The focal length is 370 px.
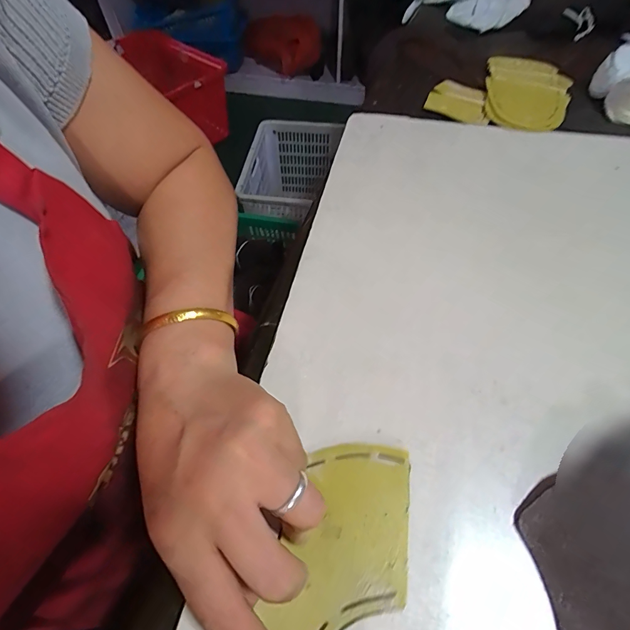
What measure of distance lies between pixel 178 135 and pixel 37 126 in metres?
0.109

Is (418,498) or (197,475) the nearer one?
(197,475)

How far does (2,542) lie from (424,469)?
0.208 meters

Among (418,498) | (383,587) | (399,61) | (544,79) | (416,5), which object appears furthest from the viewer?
(416,5)

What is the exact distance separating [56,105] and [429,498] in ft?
1.000

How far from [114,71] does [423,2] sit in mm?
723

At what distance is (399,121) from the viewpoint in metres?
0.452

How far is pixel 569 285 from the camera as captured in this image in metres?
0.315

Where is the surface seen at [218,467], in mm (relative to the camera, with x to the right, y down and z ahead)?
(-42, 66, 160)

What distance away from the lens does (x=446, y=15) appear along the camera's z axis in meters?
0.660

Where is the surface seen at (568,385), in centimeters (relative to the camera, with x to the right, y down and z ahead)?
(18.1, 5.0, 26.3)

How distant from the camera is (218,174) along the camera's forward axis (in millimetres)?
305

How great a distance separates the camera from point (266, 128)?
1342 mm

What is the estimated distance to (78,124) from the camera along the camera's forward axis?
21.7cm

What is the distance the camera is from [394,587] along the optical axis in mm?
193

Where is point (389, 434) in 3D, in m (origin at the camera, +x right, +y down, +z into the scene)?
(0.048, 0.078, 0.241)

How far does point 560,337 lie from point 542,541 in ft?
0.491

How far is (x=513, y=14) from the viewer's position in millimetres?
662

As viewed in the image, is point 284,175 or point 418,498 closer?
point 418,498

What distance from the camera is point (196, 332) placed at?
21.8 centimetres

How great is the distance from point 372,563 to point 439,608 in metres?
0.039

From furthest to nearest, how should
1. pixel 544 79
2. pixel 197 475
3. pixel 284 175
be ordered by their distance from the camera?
pixel 284 175 > pixel 544 79 > pixel 197 475
